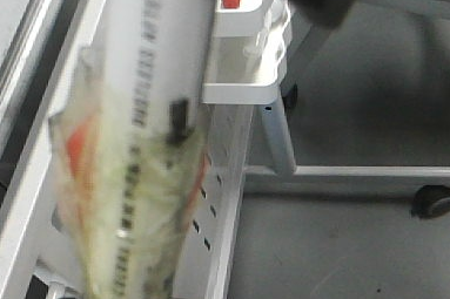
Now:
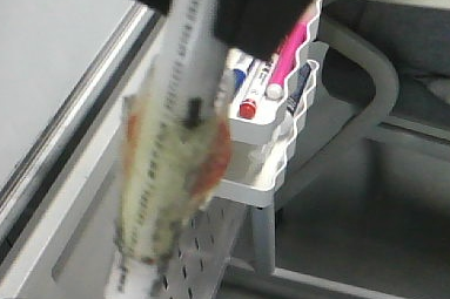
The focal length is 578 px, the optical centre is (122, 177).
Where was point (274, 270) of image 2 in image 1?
[296, 169]
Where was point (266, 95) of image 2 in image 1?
out of view
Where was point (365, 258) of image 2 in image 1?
[388, 135]
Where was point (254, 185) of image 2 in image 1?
[255, 82]
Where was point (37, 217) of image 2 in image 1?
[20, 166]
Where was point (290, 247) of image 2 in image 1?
[309, 142]
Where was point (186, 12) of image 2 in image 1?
moved
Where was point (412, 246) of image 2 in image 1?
[435, 112]
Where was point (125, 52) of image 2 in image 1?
out of view
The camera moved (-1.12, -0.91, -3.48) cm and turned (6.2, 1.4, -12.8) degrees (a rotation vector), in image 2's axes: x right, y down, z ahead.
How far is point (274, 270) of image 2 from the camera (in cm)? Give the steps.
Same point in image 1: (296, 169)
Lens distortion: small
Corrected for the turn = (296, 169) rotated by (-6.2, -1.4, 12.8) degrees = (273, 268)
Disparity in y = 268 - 270 = -2 px, too small to triangulate
Depth ≈ 109.3 cm
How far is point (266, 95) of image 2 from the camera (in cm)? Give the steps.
Same point in image 1: out of view, so can't triangulate
Depth ≈ 52.1 cm
